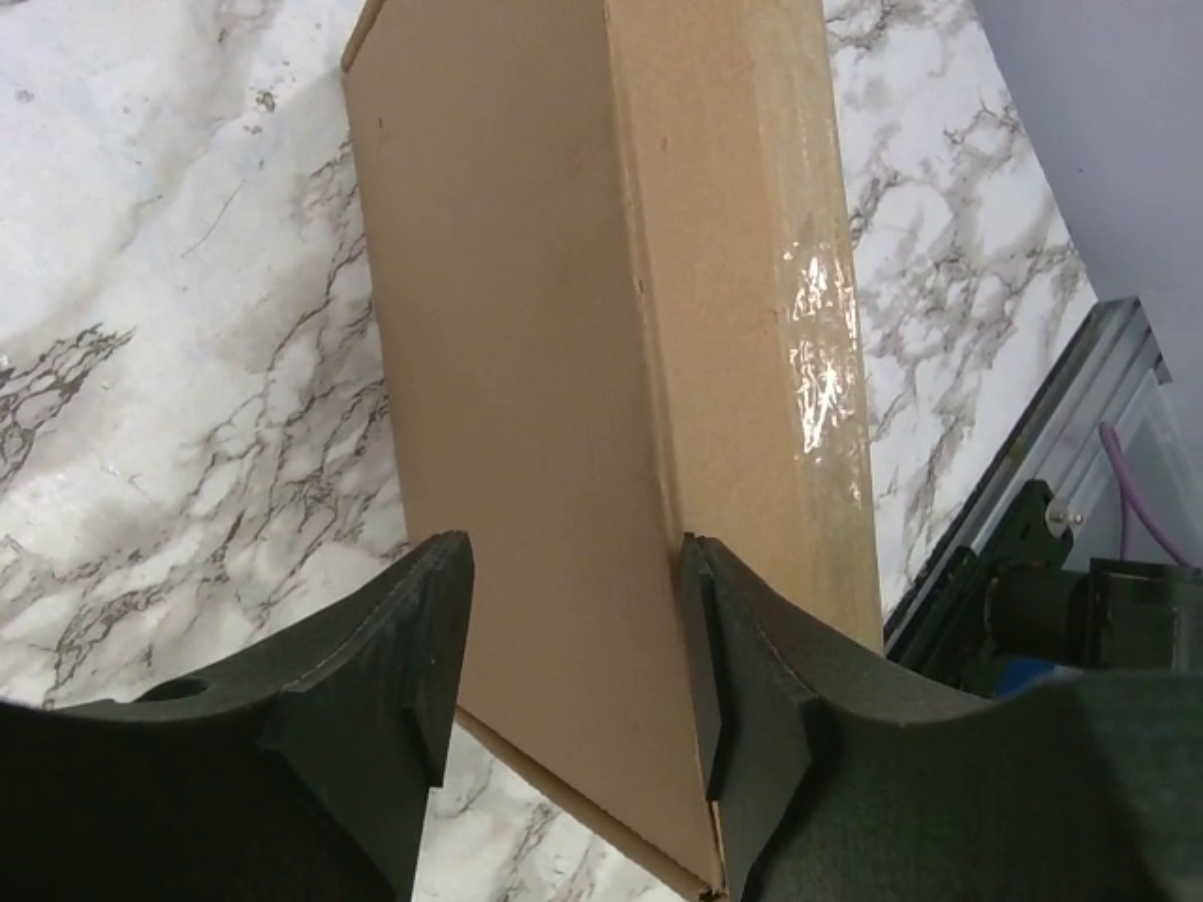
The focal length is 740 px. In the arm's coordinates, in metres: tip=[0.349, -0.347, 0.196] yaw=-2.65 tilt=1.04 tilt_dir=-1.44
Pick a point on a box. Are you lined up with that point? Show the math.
Box: pixel (604, 186)
Where the gripper would land if lowered vertically: (369, 529)
Offset right in the image ≈ 0.004 m
Offset up in the image ≈ 0.076 m
Image right, in the arm's axes = (cos(yaw), sin(yaw)) = (cos(-2.65), sin(-2.65)) = (-0.882, -0.472)
Image up, in the arm's axes = (-sin(yaw), cos(yaw)) = (0.472, -0.882)
Move = offset right · image right + offset up · image up = 0.004 · (-0.882, -0.472) + 0.076 · (0.472, -0.882) = (0.032, -0.069) m
Target = tip + move = (0.349, -0.347) + (0.032, -0.069) = (0.381, -0.416) m
Length of the move = √(0.032² + (-0.069)²) = 0.076 m
Lined up (within 0.02 m)? 0.076 ≥ 0.02, so no
